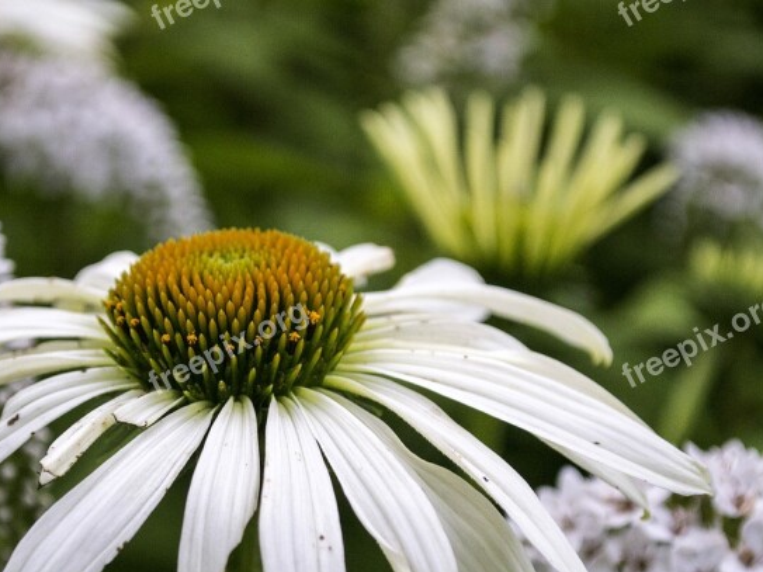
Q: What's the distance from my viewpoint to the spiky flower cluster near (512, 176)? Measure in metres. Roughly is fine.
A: 0.28 metres, roughly.
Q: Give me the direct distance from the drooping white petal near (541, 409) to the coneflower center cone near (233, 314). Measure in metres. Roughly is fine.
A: ~0.04 metres
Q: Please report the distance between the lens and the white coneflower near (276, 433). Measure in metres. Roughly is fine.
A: About 0.18 metres.
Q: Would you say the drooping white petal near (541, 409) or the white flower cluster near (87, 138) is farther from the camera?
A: The white flower cluster, it's more distant.
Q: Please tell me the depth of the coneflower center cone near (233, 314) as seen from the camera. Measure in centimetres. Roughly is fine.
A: 20 centimetres from the camera.
